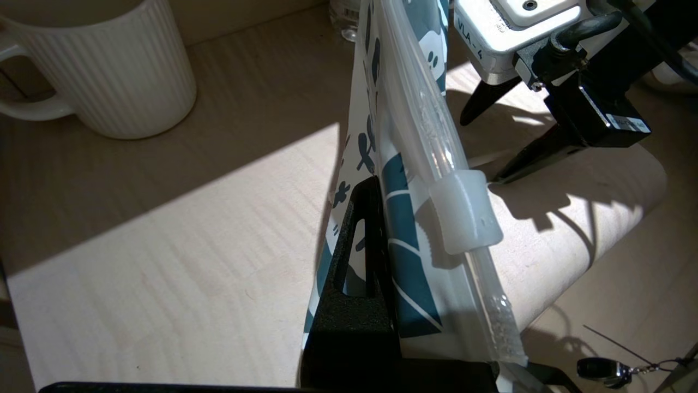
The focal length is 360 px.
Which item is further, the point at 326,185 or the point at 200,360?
the point at 326,185

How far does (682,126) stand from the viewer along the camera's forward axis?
1.369 metres

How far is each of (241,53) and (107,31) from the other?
5.41 inches

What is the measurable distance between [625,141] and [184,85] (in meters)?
0.292

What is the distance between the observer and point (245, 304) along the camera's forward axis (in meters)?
0.211

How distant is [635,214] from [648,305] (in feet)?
3.207

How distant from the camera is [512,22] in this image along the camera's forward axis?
17.4 centimetres

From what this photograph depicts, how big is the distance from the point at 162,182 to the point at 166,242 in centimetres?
4.7

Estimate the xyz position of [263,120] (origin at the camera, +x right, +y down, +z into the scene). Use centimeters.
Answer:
(-7.1, -6.6, 28.5)

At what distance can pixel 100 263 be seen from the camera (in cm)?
21.2

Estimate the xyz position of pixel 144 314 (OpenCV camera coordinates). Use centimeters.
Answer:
(-11.9, 6.4, 20.1)

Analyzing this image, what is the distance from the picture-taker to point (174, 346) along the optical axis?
0.195 meters

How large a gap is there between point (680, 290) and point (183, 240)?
1.355 meters

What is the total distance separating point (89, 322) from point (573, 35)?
28.8 cm

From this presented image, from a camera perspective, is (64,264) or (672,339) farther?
(672,339)

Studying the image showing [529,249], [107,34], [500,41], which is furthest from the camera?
[529,249]

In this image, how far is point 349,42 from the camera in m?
0.348

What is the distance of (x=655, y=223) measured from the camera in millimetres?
1140

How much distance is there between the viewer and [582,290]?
1.002 metres

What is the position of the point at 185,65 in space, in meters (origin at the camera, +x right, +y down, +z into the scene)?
(-0.125, -0.103, 0.262)

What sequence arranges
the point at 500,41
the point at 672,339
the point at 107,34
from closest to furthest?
the point at 500,41 < the point at 107,34 < the point at 672,339

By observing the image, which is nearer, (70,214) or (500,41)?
(500,41)

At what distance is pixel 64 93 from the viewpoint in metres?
0.227
